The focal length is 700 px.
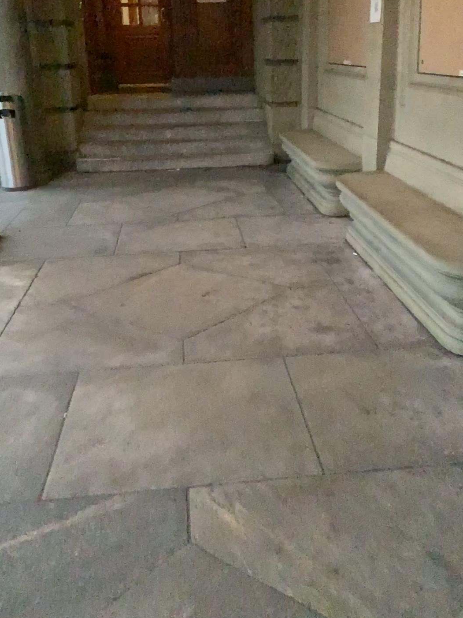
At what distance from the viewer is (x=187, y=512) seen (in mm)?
2372

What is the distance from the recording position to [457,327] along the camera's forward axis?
3372 mm

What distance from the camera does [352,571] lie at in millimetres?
2084

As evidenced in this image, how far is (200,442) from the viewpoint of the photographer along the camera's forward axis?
276cm

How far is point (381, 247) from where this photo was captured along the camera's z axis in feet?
14.4

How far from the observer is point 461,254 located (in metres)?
3.35

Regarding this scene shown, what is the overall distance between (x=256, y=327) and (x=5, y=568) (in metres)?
1.96

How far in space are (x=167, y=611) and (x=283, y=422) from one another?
104 cm

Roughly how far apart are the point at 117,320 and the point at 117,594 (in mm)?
2093

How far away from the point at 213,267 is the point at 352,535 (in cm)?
278

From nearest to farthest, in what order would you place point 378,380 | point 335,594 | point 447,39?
1. point 335,594
2. point 378,380
3. point 447,39

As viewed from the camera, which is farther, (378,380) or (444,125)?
(444,125)

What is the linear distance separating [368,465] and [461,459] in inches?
13.3

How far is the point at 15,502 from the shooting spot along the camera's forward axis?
2465 millimetres

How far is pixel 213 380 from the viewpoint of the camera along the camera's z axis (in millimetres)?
3256

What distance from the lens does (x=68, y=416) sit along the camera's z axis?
2990 mm

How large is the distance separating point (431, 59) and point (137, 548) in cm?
363

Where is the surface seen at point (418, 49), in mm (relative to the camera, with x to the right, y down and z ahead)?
(1287, -1786, 4703)

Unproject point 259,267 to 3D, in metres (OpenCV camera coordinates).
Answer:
(0.19, -0.28, 4.75)

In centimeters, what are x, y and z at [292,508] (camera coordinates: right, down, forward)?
(20, 66, 237)

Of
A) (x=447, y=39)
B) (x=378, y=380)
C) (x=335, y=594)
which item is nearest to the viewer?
(x=335, y=594)

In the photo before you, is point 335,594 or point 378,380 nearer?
point 335,594
